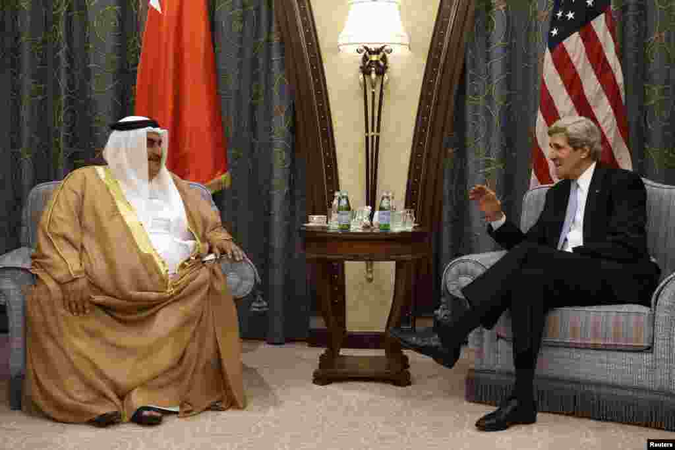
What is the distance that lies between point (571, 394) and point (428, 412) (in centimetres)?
60

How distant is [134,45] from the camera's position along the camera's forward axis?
4.81 m

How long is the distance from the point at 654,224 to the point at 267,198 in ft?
7.06

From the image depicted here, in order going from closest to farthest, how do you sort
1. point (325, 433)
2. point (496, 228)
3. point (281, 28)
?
point (325, 433)
point (496, 228)
point (281, 28)

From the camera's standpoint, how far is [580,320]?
11.2ft

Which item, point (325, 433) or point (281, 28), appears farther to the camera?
point (281, 28)

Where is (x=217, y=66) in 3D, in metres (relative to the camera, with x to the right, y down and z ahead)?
(-0.69, -0.91, 4.78)

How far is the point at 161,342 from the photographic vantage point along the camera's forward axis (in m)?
3.45

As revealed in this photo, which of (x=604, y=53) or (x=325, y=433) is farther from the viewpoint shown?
(x=604, y=53)

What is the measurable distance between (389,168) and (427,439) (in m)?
1.96

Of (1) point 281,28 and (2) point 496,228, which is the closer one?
(2) point 496,228

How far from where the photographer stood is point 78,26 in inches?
189

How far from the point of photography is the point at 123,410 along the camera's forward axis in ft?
11.0

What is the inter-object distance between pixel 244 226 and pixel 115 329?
60.1 inches

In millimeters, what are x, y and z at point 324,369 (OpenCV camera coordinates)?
(-62, 692, 4000)

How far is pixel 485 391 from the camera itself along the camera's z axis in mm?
3648

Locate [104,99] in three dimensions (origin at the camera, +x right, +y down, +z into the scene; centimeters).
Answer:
(-132, -71, 471)

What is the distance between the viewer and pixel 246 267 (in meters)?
3.86

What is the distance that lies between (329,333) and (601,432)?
1386 mm

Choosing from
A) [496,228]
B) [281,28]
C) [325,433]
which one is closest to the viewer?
[325,433]

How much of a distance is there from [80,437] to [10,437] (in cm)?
25

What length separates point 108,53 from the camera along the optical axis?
15.4 ft

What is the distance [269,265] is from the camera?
4797 mm
